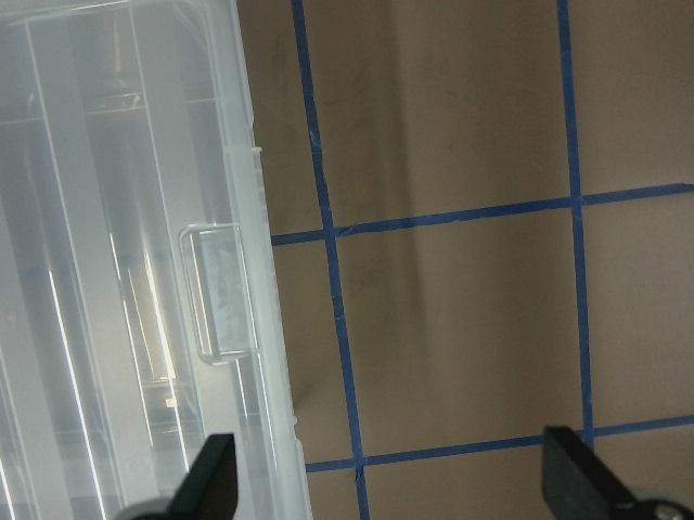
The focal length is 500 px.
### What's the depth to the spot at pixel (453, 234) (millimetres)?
Maybe 481 mm.

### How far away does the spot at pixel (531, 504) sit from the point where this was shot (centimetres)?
The depth is 52.4 cm.

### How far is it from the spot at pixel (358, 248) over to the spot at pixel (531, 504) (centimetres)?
It comes to 32.7 cm.

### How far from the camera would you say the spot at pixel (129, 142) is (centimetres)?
Depth: 42.3 cm.

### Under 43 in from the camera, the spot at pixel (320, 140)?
Yes

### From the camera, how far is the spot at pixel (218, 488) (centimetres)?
Its depth is about 12.6 cm.

